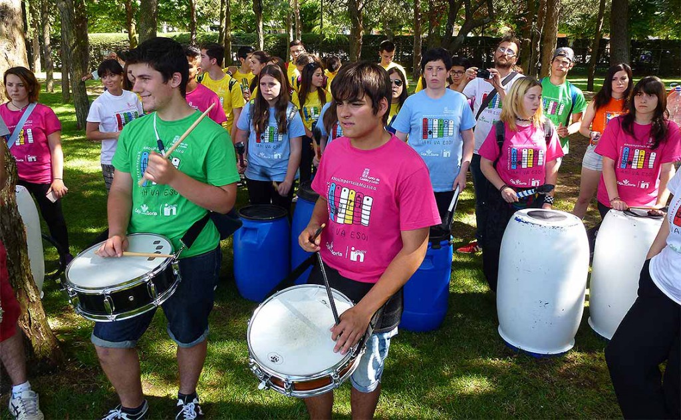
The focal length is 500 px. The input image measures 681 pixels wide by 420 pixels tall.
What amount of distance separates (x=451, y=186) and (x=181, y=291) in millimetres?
2685

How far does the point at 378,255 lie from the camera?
2242 millimetres

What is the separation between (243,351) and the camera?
144 inches

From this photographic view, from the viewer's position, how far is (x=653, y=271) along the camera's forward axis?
7.53 feet

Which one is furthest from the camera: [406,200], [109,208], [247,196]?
[247,196]

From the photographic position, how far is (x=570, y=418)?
119 inches

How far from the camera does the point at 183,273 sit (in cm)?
256

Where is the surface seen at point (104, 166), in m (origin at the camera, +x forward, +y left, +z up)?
(4.91, 2.33, 0.43)

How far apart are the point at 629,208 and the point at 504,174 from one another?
924mm

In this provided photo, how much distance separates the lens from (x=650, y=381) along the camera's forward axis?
88.7 inches

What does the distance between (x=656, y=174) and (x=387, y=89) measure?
9.73 feet

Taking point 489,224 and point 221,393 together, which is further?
point 489,224

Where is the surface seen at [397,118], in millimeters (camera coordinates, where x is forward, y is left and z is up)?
(4488, -512, 821)

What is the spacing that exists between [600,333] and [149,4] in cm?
929

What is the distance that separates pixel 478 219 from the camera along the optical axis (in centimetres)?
514

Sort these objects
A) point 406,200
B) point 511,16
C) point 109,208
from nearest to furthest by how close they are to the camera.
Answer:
1. point 406,200
2. point 109,208
3. point 511,16

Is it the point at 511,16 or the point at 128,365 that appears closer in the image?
the point at 128,365

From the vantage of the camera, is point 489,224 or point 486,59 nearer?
point 489,224

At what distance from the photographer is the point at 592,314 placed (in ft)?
12.5

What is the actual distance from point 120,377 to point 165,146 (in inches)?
47.1

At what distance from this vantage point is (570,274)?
11.0 ft

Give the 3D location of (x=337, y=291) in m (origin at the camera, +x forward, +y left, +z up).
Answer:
(2.18, 0.01, -0.36)

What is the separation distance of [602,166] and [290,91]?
11.6 ft
